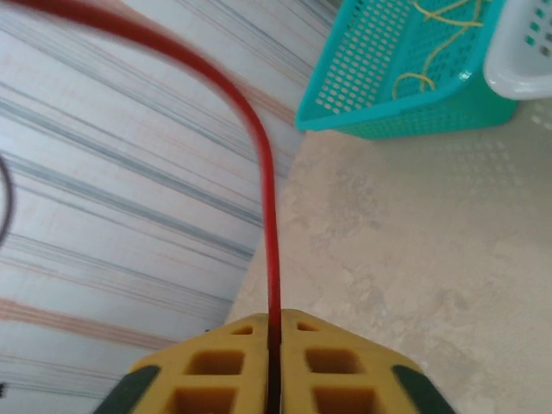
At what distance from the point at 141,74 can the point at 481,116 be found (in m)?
0.53

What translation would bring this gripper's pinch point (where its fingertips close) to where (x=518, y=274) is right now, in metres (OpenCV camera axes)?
(0.186, 0.019, 0.163)

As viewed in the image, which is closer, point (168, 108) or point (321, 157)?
point (321, 157)

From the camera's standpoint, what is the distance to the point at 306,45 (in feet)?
2.34

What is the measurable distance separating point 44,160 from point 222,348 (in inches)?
23.81

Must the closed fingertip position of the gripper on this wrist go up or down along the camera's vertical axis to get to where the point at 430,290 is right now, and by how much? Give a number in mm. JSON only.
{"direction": "down", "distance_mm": 45}

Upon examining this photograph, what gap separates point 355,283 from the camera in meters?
0.40

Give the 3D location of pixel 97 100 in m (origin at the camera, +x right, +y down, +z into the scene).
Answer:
(-0.296, -0.176, 0.567)

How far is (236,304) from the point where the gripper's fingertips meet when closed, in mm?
559

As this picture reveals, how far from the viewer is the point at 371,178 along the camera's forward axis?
0.45m

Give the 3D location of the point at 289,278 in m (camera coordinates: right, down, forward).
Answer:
(0.023, 0.111, 0.515)

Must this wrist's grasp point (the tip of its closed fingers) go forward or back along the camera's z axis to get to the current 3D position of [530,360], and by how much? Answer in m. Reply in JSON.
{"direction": "forward", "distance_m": 0.137}

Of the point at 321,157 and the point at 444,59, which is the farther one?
the point at 321,157

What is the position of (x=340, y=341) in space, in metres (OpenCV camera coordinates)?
(0.014, 0.030, 0.073)

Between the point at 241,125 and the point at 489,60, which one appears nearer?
the point at 489,60

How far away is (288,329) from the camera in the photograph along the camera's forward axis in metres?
0.08

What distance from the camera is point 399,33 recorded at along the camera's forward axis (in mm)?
494

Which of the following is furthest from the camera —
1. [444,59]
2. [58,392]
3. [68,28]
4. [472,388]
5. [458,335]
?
[58,392]

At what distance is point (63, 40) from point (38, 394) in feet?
1.96

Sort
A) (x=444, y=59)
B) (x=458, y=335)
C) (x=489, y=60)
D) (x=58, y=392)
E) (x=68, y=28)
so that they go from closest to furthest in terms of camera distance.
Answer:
(x=489, y=60) < (x=458, y=335) < (x=444, y=59) < (x=68, y=28) < (x=58, y=392)

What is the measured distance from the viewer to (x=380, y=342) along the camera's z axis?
1.100ft

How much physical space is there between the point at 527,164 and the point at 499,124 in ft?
0.18

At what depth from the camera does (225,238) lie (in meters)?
0.69

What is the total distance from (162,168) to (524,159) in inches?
21.19

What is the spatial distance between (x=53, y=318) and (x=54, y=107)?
35.5 cm

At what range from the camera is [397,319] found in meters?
0.33

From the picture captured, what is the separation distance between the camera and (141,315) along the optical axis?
2.092ft
